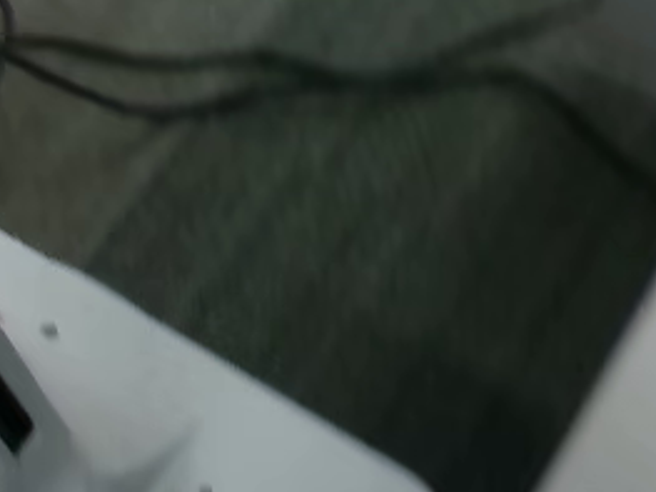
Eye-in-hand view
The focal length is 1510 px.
[request] I need the actual distance from the spot at pixel (375, 73) to the spot at pixel (589, 21), not the on-screen one. I need it in feet. Answer in JSON.
[reply] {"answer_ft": 0.6}
[request] Give an estimate of the distance between the spot at pixel (298, 350) and the spot at pixel (76, 96). I need it in feet. Answer in JSON.
[reply] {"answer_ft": 1.1}
[request] For this image, determine the depth of the spot at pixel (375, 73). I need it in feet. Answer in JSON.
[reply] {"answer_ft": 4.2}
[request] Quick one: depth of the spot at pixel (589, 21), in feet? Answer in JSON.
[reply] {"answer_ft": 4.2}
[request] Roughly how far is the spot at pixel (527, 410) from the spot at pixel (160, 298) in the actual scene, in feet? Answer in JSON.
[reply] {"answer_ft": 1.0}
